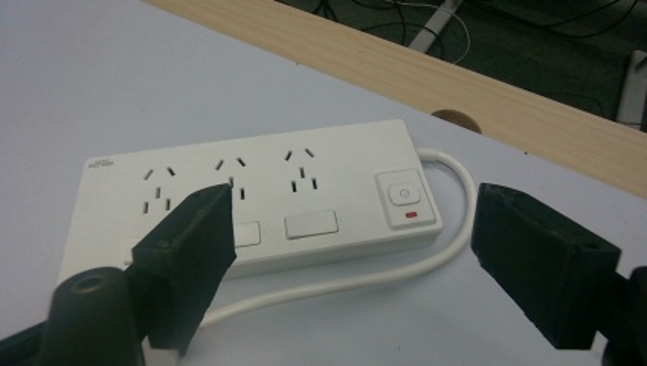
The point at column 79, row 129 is 0 millimeters above the table.
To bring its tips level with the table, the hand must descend 101 millimeters.
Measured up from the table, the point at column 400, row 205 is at 26 millimeters.
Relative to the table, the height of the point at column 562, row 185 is 0 millimeters.
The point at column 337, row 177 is 24 millimeters above the table.
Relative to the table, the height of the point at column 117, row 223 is 24 millimeters.
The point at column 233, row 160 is 24 millimeters above the table.
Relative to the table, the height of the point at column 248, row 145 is 25 millimeters.
